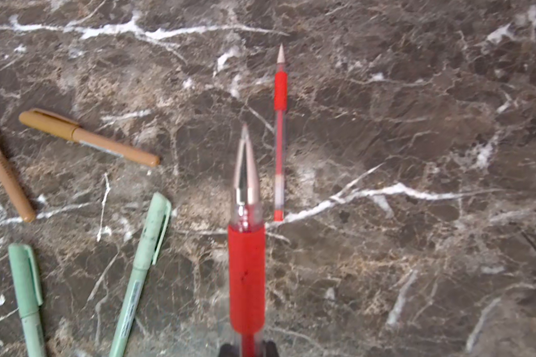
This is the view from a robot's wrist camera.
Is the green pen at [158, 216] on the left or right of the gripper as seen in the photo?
Left
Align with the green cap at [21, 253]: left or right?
Left
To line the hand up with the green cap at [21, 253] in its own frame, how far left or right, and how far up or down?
7.4 in to the left, 3.1 in down
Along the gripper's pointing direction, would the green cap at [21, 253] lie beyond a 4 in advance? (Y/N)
Y
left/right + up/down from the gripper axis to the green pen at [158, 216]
2.6 in to the left, 1.7 in down
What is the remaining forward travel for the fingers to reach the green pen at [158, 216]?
5.1 in
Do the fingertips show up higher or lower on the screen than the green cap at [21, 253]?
Lower
